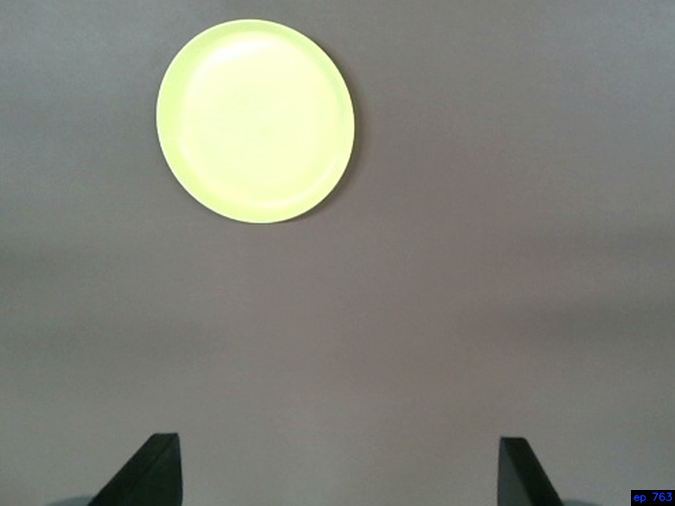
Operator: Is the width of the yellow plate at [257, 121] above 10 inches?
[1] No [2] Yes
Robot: [1]
